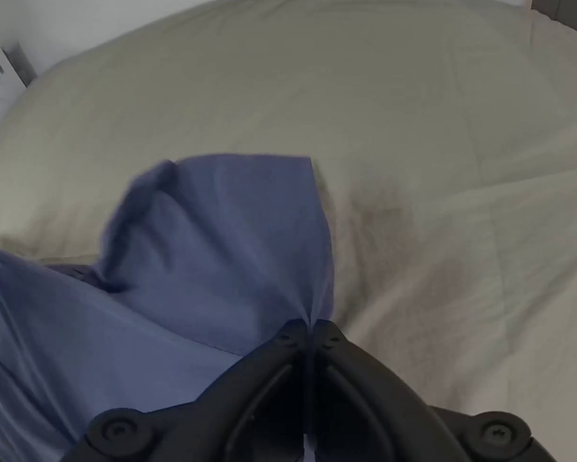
Input: Is the spot at pixel (112, 132) nearer than 30 inches to the camera or not?
Output: yes
Input: Please tell me whether the spot at pixel (134, 86) or the spot at pixel (166, 168) is farther from the camera. Tell me briefly.
Output: It's the spot at pixel (134, 86).
Input: What depth does the camera see the spot at pixel (157, 69) at? Tell me briefly.
Output: 15.1 inches.
